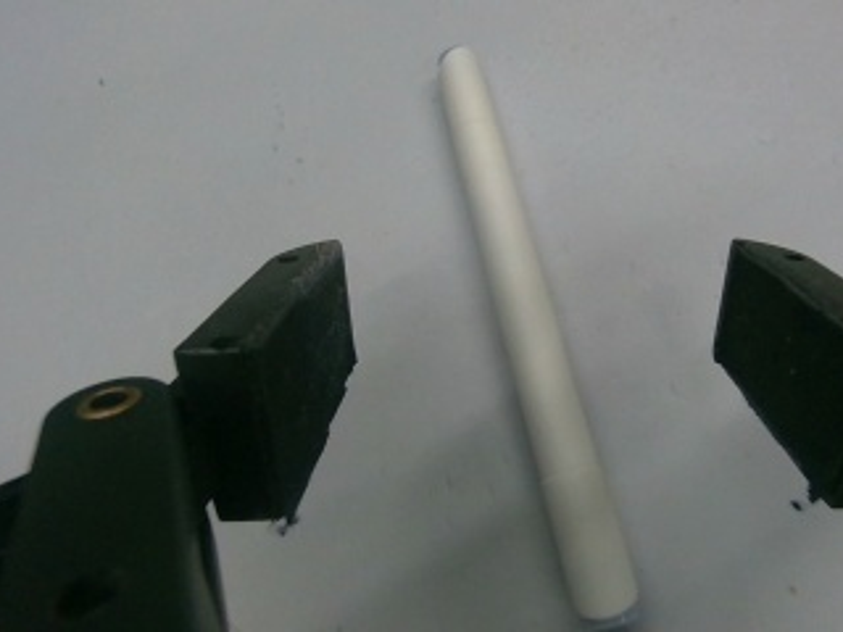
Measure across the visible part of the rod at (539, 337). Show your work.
Physical span ≈ 1.3 cm
Edges: (505, 348), (561, 331)
Span in pixels = √((561 - 505)² + (348 - 331)²) = 59 px
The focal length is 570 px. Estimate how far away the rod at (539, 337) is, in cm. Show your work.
Distance = focal length · physical span / span in pixels = 570 · 1.3 / 59 = 12.6 cm
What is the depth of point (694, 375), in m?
0.13
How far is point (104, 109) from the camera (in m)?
0.17
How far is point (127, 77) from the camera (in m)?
0.18
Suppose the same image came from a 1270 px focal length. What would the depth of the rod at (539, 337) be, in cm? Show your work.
Distance = focal length · physical span / span in pixels = 1270 · 1.3 / 59 = 28.0 cm
